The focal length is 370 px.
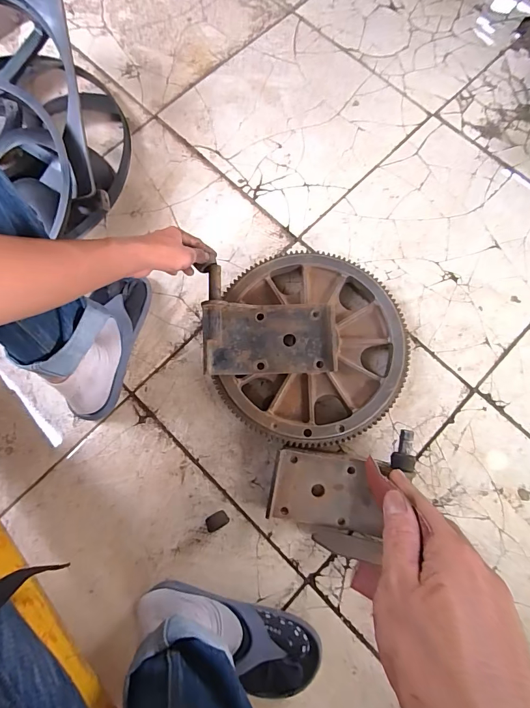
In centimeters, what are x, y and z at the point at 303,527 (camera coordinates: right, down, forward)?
(5.8, 26.6, 57.0)

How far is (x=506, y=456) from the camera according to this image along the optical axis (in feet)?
1.93

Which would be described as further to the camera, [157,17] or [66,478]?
[157,17]

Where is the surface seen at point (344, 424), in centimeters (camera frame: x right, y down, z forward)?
(12.1, 10.6, 56.4)

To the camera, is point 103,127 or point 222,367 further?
point 103,127

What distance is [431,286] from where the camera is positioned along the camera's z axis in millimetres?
666

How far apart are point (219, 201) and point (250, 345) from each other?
319 mm

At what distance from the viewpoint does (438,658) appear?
0.496ft

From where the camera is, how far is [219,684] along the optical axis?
13.87 inches

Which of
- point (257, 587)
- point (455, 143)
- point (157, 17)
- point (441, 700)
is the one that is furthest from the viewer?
point (157, 17)

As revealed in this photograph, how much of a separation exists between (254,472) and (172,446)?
0.14 m

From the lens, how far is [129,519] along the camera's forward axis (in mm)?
581

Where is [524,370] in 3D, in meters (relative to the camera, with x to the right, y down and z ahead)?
(0.431, 0.028, 0.618)

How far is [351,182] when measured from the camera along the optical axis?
2.385ft

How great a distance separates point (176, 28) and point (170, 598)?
1.11 metres

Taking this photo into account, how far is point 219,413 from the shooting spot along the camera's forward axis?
616mm

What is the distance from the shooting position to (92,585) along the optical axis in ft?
1.83

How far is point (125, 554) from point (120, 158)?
735 mm

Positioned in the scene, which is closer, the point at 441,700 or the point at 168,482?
the point at 441,700

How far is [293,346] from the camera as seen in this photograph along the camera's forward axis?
0.58 m

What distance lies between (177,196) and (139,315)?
0.26 metres

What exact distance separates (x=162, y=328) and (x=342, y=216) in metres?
0.40

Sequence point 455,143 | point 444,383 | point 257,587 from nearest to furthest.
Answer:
point 257,587
point 444,383
point 455,143
